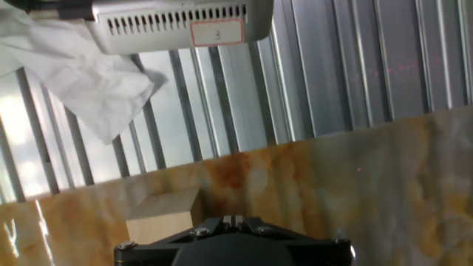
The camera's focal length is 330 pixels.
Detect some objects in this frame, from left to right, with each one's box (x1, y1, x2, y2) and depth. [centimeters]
1. white tissue paper: [0, 9, 166, 144], 34.1 cm
2. white plastic device: [86, 0, 273, 54], 14.9 cm
3. wooden block: [126, 189, 205, 245], 29.9 cm

